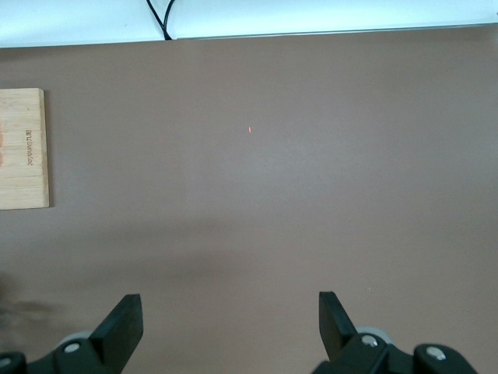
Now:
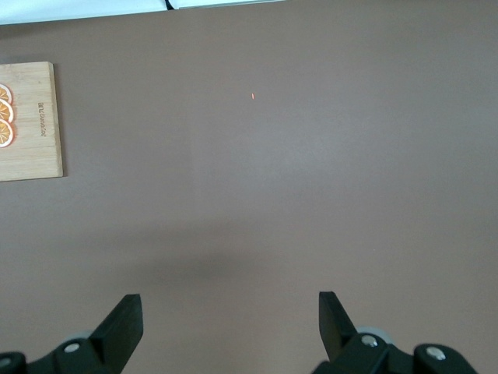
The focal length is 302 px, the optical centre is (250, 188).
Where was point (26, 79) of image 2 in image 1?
[13, 106]
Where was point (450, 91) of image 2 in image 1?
[445, 130]
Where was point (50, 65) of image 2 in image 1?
[40, 92]
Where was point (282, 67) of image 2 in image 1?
[279, 101]
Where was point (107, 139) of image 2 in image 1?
[98, 169]
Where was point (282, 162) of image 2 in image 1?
[278, 197]
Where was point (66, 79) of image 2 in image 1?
[57, 106]
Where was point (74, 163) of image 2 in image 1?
[61, 193]
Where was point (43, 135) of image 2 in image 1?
[30, 164]
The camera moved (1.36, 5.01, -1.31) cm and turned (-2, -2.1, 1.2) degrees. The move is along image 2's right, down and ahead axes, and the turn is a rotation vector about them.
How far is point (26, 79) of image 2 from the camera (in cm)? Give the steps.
Match in image 1: (13, 106)
Lens distortion: small
Without the rotation = (13, 106) rotated by (2, 2.1, -1.2) degrees = (27, 102)
Parallax in y = 102 − 79 = 23 px
Pixels from centre = 102 − 188 = -86 px
Depth = (focal length × move down − pixels from centre × move ahead) / parallax = (302 × 5.01 − (-86) × (-1.31)) / 23 = (1513.02 − 112.66) / 23 = 1400.36 / 23 = 60.9 cm
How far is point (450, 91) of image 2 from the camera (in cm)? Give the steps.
Match in image 1: (445, 130)
Lens distortion: small
Without the rotation = (445, 130) rotated by (2, 2.1, -1.2) degrees = (461, 113)
Parallax in y = 113 − 91 = 22 px
Pixels from centre = 113 − 188 = -75 px
Depth = (focal length × move down − pixels from centre × move ahead) / parallax = (302 × 5.01 − (-75) × (-1.31)) / 22 = (1513.02 − 98.25) / 22 = 1414.77 / 22 = 64.3 cm
